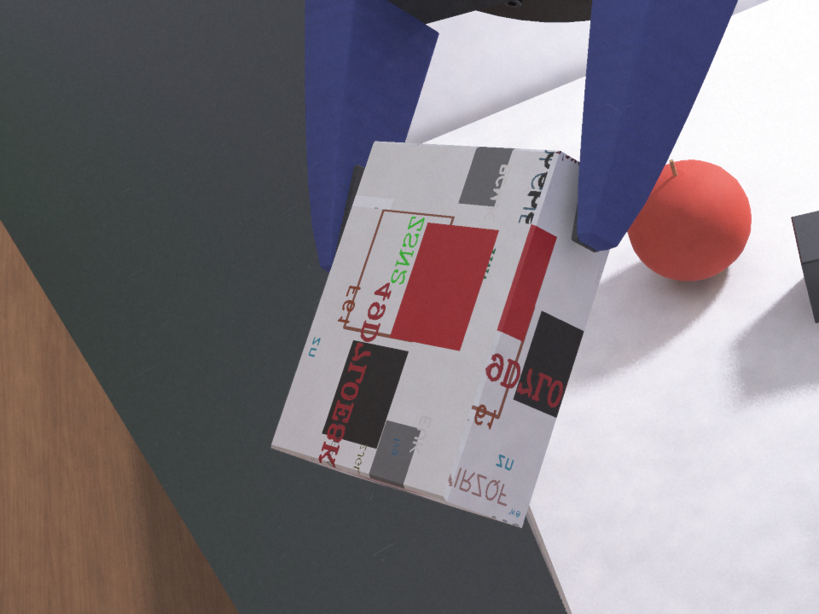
Roughly how far is the surface at 422,255 from the box at 447,326 in the actual scene?
a. 0.3 cm
b. 0.5 cm
c. 2.2 cm
d. 1.1 cm
c. 2.2 cm
If I'm looking through this camera, how far away is the surface at 498,385?
a. 66.0 cm
b. 123.3 cm
c. 35.3 cm
c. 35.3 cm
Which one's further back, the box at 447,326 or the surface at 248,244?
a. the box at 447,326
b. the surface at 248,244
b. the surface at 248,244
More than 200 cm between the camera and the surface at 132,143?
a. No
b. Yes
b. Yes
i need the depth for the surface at 676,153
a. 199.9 cm
b. 102.3 cm
b. 102.3 cm
distance from camera to the surface at 422,255?
a. 37.8 cm
b. 17.6 cm
a. 37.8 cm
